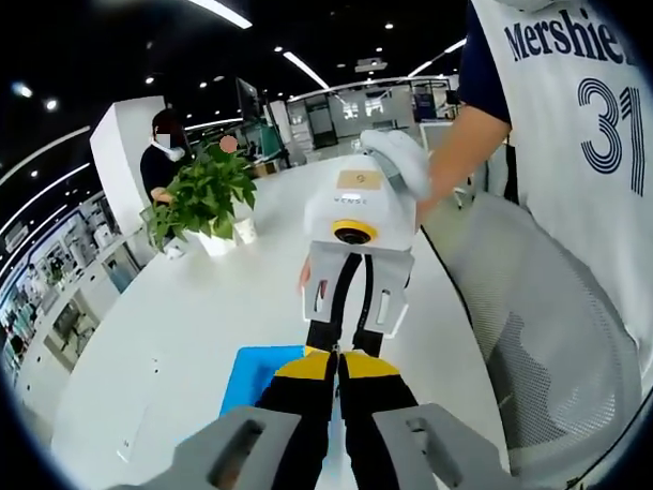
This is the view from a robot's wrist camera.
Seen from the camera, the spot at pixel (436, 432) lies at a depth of 40 mm.
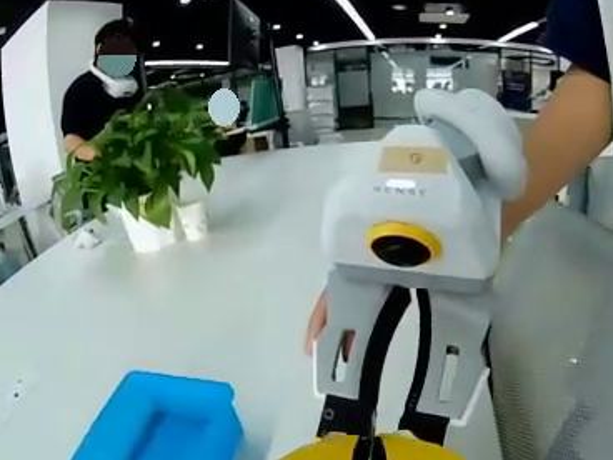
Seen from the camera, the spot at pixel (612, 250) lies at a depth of 210 mm.
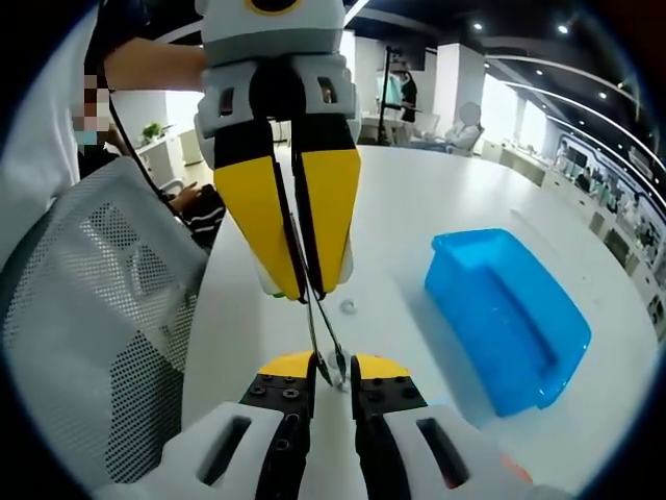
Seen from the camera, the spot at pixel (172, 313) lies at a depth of 164 mm.
